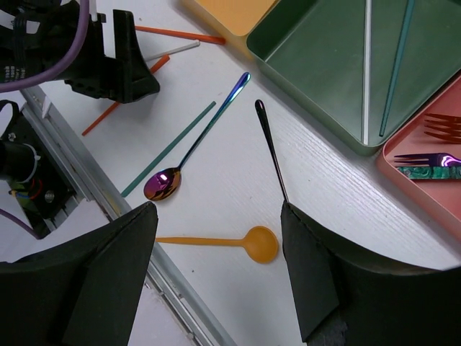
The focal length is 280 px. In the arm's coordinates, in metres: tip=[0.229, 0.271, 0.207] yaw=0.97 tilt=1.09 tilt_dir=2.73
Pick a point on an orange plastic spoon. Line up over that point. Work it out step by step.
Orange plastic spoon: pixel (260, 243)
Going straight down, the gripper lands at: (282, 219)
Gap right in the image ≈ -0.024 m
Gap up in the image ≈ -0.027 m
Image right, in the arm's axes = (cos(yaw), sin(yaw)) = (cos(0.97), sin(0.97)) = (0.565, 0.825)
Image up, in the arm's axes = (-sin(yaw), cos(yaw)) = (-0.825, 0.565)
Move = gap right × image right + gap up × image up = -0.024 × (0.565, 0.825) + (-0.027) × (-0.825, 0.565) = (0.009, -0.035) m
New position = tip + move = (0.229, 0.271) + (0.009, -0.035) = (0.238, 0.236) m
Length of the move = √(0.009² + (-0.035)²) = 0.036 m
Lined up to begin with (within 0.02 m)? 0.036 ≥ 0.02, so no
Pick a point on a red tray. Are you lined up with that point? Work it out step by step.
Red tray: pixel (447, 191)
Going straight down, the gripper lands at: (282, 219)
Gap right in the image ≈ 0.165 m
Gap up in the image ≈ 0.026 m
Image right, in the arm's axes = (cos(yaw), sin(yaw)) = (cos(0.97), sin(0.97)) = (0.565, 0.825)
Image up, in the arm's axes = (-sin(yaw), cos(yaw)) = (-0.825, 0.565)
Move = gap right × image right + gap up × image up = 0.165 × (0.565, 0.825) + 0.026 × (-0.825, 0.565) = (0.072, 0.151) m
New position = tip + move = (0.229, 0.271) + (0.072, 0.151) = (0.301, 0.422) m
Length of the move = √(0.072² + 0.151²) = 0.167 m
Lined up (within 0.02 m)? 0.167 ≥ 0.02, so no
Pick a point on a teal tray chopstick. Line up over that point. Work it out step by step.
Teal tray chopstick: pixel (145, 173)
Going straight down, the gripper lands at: (282, 219)
Gap right in the image ≈ -0.191 m
Gap up in the image ≈ 0.065 m
Image right, in the arm's axes = (cos(yaw), sin(yaw)) = (cos(0.97), sin(0.97)) = (0.565, 0.825)
Image up, in the arm's axes = (-sin(yaw), cos(yaw)) = (-0.825, 0.565)
Move = gap right × image right + gap up × image up = -0.191 × (0.565, 0.825) + 0.065 × (-0.825, 0.565) = (-0.162, -0.121) m
New position = tip + move = (0.229, 0.271) + (-0.162, -0.121) = (0.067, 0.150) m
Length of the move = √((-0.162)² + (-0.121)²) = 0.202 m
Lined up to begin with (within 0.02 m)? 0.202 ≥ 0.02, so no
